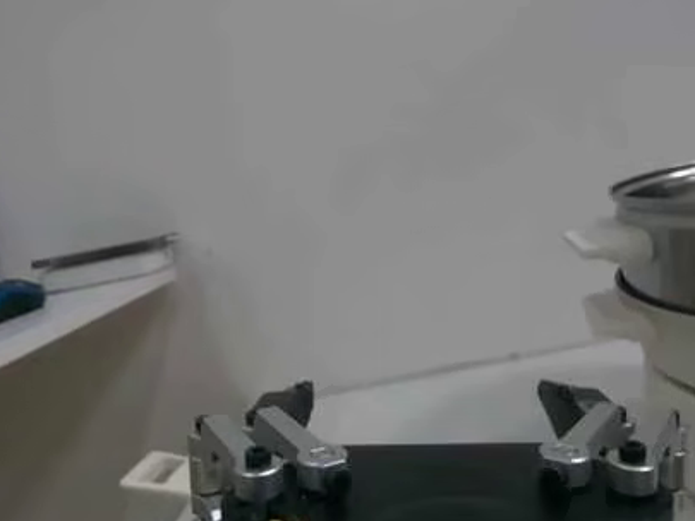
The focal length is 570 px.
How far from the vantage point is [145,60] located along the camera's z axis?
69.8 cm

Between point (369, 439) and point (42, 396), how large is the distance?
47.2cm

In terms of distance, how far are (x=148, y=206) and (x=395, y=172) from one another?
314mm

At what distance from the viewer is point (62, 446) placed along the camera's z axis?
80.6 cm

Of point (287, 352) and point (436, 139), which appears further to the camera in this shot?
point (287, 352)

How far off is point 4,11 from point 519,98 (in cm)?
62.3

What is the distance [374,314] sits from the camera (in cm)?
73.4

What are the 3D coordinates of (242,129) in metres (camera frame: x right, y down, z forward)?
(-0.126, -0.160, 0.702)

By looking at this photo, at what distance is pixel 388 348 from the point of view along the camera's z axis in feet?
2.434

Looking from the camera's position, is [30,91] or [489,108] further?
[30,91]

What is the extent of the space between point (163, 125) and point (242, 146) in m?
0.099

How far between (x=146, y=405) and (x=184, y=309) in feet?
0.483

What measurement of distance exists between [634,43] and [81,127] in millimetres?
676

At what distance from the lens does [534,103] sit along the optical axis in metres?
0.661

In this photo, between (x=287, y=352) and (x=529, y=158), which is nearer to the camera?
(x=529, y=158)

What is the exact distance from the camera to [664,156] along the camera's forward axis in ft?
2.159

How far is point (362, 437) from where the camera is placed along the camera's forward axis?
2.019 feet

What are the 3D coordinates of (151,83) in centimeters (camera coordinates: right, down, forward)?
(-23.4, -21.4, 70.2)

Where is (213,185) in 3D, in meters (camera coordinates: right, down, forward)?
(-0.164, -0.093, 0.720)

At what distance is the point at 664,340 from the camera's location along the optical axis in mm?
348

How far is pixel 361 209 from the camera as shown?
2.323 feet
